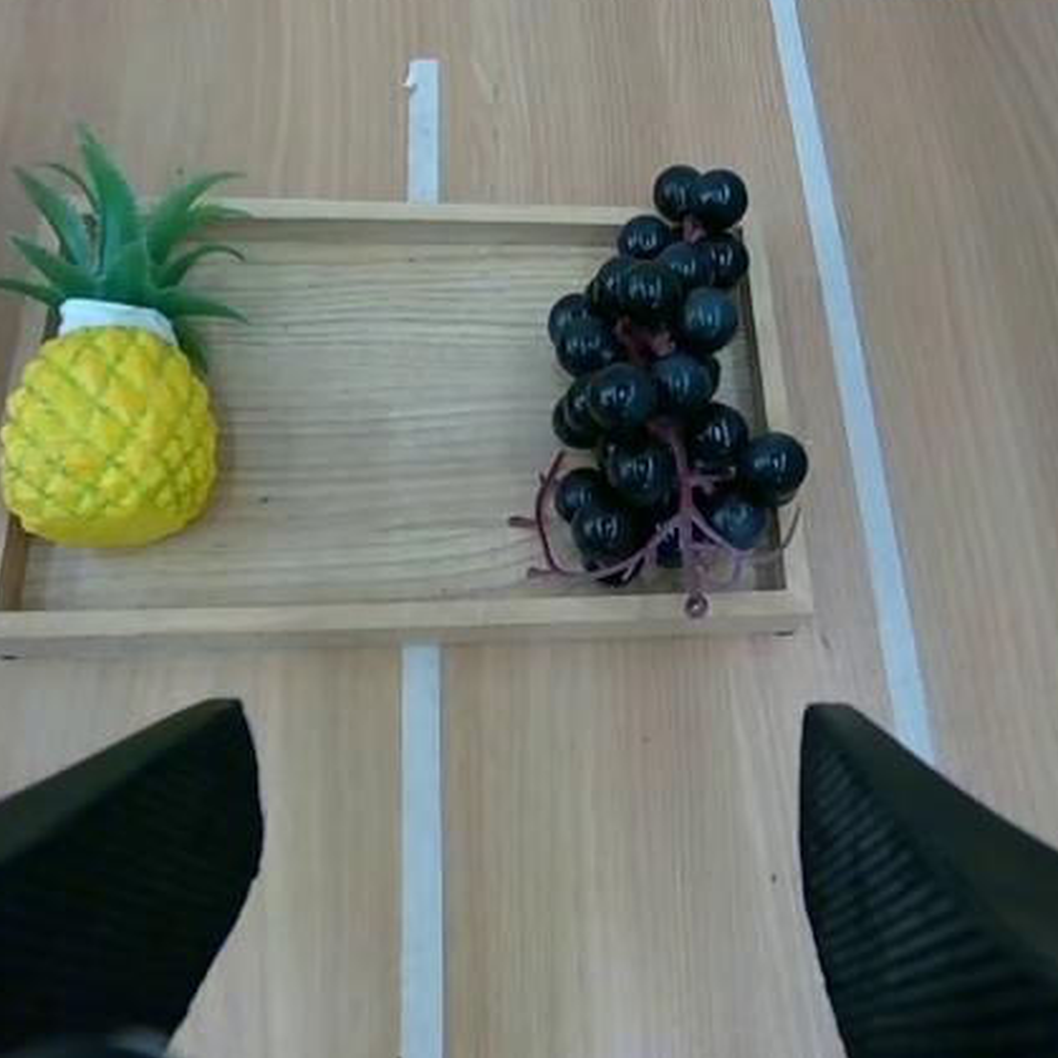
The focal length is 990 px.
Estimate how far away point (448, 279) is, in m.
0.370
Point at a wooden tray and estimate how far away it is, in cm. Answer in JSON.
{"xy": [387, 385], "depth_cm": 35.2}
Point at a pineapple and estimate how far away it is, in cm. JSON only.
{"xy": [107, 460], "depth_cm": 27.3}
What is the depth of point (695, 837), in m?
0.316
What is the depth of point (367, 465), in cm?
34.0
